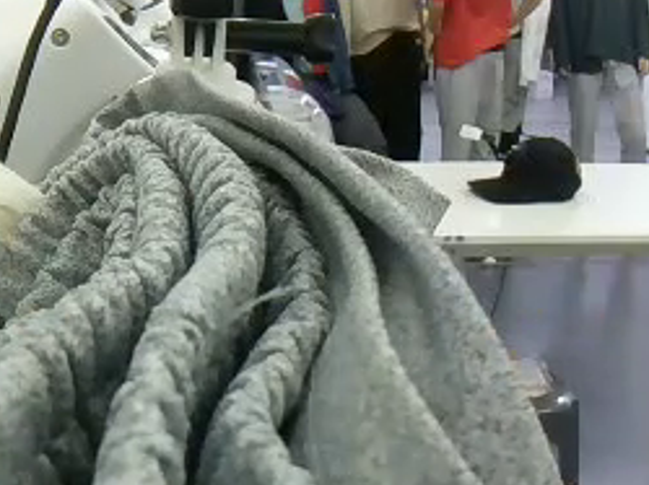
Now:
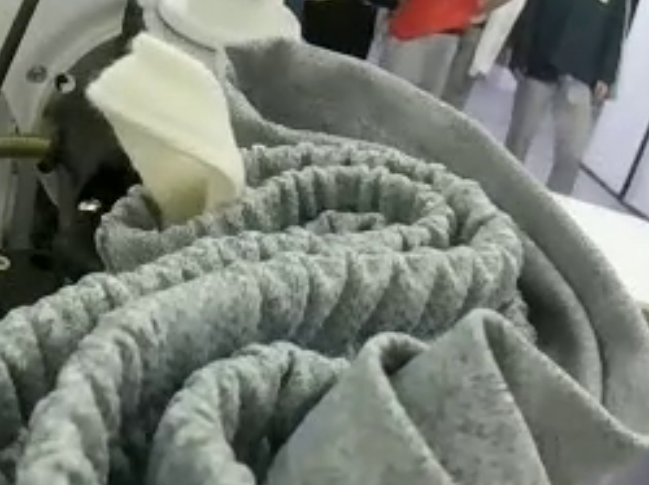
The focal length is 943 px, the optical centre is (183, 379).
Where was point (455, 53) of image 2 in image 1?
[504, 68]
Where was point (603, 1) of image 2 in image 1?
out of view
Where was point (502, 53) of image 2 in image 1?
[544, 56]
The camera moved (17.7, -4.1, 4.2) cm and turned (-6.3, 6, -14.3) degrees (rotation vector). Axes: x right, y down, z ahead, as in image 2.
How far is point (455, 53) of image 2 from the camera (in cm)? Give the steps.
Same point in image 1: (504, 68)
Lens distortion: too large to triangulate
Depth by eye ~ 369.0 cm
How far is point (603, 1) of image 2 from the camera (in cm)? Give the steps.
Same point in image 1: out of view, so can't triangulate
Depth by eye ~ 380.0 cm
